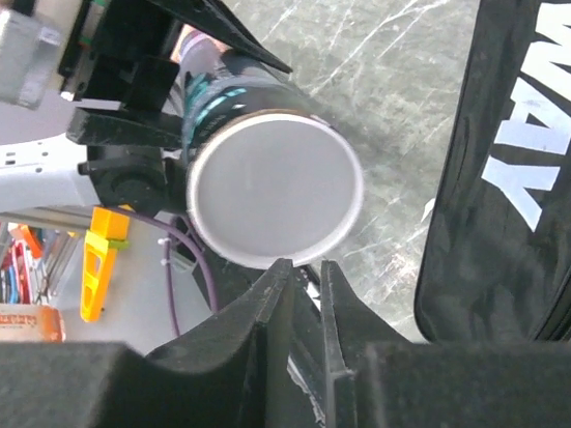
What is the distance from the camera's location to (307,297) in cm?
41.5

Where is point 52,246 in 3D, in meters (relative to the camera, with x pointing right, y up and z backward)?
(-0.479, -0.066, -0.965)

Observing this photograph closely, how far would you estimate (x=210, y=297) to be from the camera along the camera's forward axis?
51.0 cm

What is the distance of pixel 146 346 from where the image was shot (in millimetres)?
602

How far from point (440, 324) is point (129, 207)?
35.3 centimetres

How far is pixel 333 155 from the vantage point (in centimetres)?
16.8

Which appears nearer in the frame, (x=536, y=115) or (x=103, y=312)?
(x=536, y=115)

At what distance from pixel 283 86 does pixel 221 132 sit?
52 millimetres

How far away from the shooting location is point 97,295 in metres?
0.708

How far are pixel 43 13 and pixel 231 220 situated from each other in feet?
0.469

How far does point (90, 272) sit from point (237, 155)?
646mm

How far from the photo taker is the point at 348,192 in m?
0.175

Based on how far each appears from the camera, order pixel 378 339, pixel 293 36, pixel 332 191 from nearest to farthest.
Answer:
pixel 378 339 < pixel 332 191 < pixel 293 36

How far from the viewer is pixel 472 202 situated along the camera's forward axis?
30.5cm

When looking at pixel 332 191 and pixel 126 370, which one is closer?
pixel 126 370

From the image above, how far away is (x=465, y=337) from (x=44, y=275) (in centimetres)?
91.9

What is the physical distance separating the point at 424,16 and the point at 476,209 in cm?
18.8

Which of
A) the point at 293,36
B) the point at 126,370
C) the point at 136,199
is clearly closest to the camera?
the point at 126,370

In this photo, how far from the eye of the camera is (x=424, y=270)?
31.6cm

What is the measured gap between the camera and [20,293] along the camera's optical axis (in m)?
1.097

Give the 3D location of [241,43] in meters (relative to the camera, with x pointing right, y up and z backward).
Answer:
(-0.029, 0.114, -0.302)

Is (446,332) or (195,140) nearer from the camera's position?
(195,140)

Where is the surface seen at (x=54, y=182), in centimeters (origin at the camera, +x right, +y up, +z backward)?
(-21.9, 3.0, -44.4)
